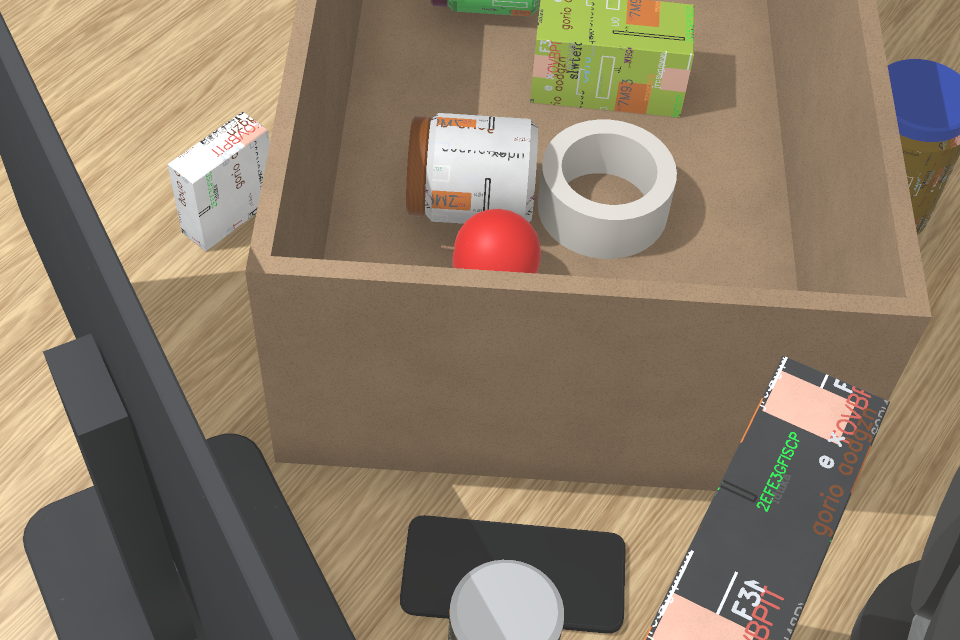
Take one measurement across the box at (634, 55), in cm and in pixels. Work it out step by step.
Physical size ≈ 13.0 cm
Opposite edges: (536, 46), (692, 61)
Size in pixels = sqrt((692 - 536)^2 + (61 - 46)^2) = 157 px
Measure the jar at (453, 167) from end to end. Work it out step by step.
Physical size ≈ 9.7 cm
Opposite edges: (407, 165), (535, 173)
Size in pixels = sqrt((535 - 407)^2 + (173 - 165)^2) = 128 px
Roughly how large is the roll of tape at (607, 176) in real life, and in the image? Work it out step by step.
Physical size ≈ 11.6 cm
Opposite edges: (598, 257), (615, 120)
Size in pixels = sqrt((615 - 598)^2 + (257 - 120)^2) = 138 px
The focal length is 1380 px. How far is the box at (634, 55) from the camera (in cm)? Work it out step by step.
Distance = focal length * physical size / size in pixels = 1380 * 13.0 / 157 = 114.3 cm
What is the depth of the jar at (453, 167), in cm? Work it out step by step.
Distance = focal length * physical size / size in pixels = 1380 * 9.7 / 128 = 104.6 cm
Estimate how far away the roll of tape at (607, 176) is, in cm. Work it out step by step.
Distance = focal length * physical size / size in pixels = 1380 * 11.6 / 138 = 116.0 cm
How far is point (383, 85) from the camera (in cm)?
119.7
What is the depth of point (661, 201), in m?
1.068
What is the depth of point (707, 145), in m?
1.171
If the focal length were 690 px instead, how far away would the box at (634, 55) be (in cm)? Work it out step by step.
Distance = focal length * physical size / size in pixels = 690 * 13.0 / 157 = 57.1 cm
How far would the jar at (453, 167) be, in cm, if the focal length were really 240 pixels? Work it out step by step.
Distance = focal length * physical size / size in pixels = 240 * 9.7 / 128 = 18.2 cm
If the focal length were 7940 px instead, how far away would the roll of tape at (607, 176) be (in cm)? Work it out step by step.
Distance = focal length * physical size / size in pixels = 7940 * 11.6 / 138 = 667.4 cm
